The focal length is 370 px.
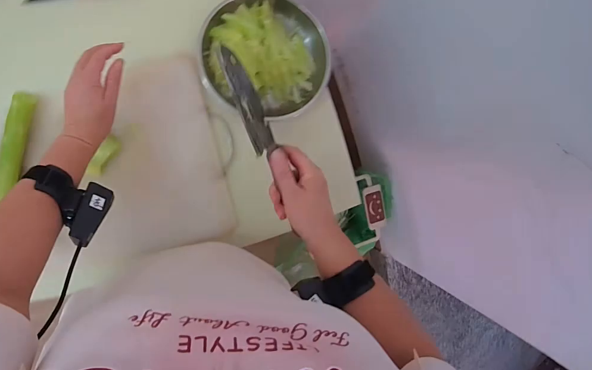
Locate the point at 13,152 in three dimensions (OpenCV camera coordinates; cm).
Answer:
(-43.9, -4.3, 44.7)

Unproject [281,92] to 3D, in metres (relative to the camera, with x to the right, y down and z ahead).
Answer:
(-0.020, -0.148, 0.573)

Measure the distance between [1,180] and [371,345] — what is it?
0.570 metres

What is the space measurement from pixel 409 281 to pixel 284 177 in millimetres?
1053

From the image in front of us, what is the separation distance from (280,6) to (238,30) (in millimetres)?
104

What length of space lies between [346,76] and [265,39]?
0.644m

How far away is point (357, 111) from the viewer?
44.29 inches

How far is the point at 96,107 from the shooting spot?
0.364 metres

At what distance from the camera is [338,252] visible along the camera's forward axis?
16.14 inches

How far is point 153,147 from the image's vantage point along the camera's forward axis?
0.520 m

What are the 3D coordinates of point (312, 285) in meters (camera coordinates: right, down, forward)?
(0.022, 0.112, 0.399)

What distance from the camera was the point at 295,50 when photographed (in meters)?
0.555

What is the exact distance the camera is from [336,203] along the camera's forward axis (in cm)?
61.7

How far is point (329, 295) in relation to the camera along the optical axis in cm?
39.3

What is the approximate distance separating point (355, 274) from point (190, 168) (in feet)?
0.953

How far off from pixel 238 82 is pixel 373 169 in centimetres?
77.7

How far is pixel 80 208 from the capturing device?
336mm

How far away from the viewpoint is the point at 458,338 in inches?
55.10

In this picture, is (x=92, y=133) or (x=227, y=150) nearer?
(x=92, y=133)
